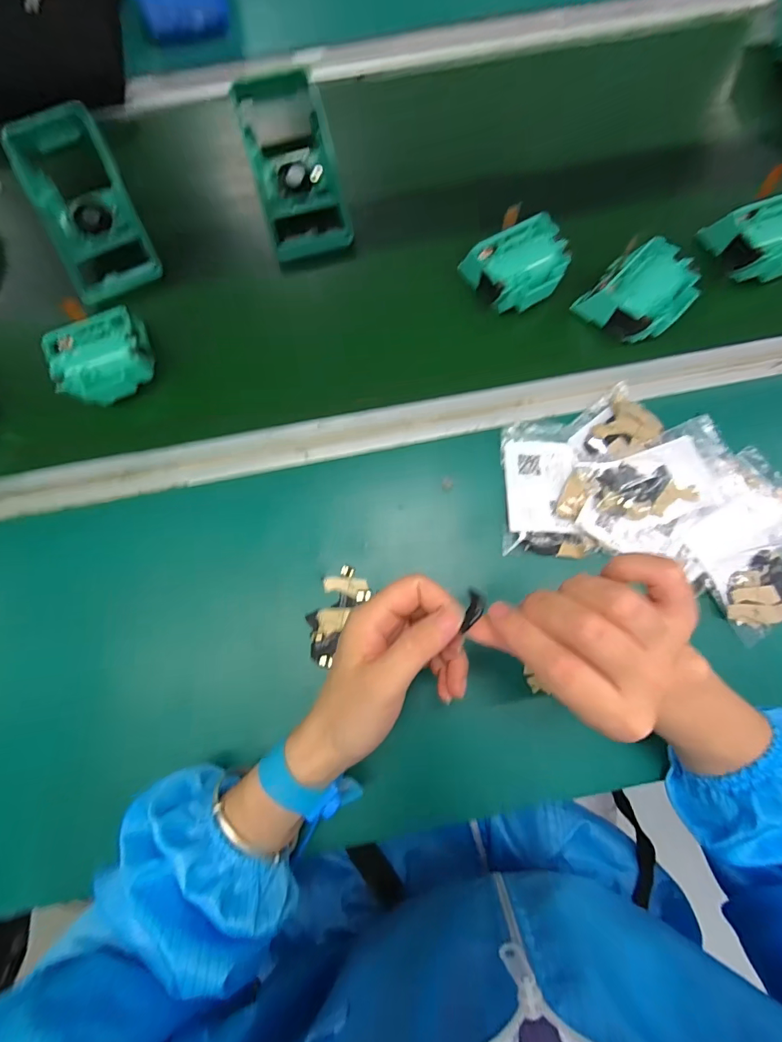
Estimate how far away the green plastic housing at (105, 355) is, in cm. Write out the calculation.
Edge pixels: (50, 379), (150, 342)
Real span ≈ 9.3 cm
Apparent span = √((150 - 50)² + (379 - 342)²) = 107 px
Focal length ≈ 440 px
Depth = focal length × real span / apparent span = 440 × 9.3 / 107 = 38.2 cm
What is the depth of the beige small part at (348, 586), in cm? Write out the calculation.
Edge pixels: (323, 584), (368, 588)
Real span ≈ 3.7 cm
Apparent span = √((368 - 323)² + (588 - 584)²) = 45 px
Depth = focal length × real span / apparent span = 440 × 3.7 / 45 = 36.2 cm
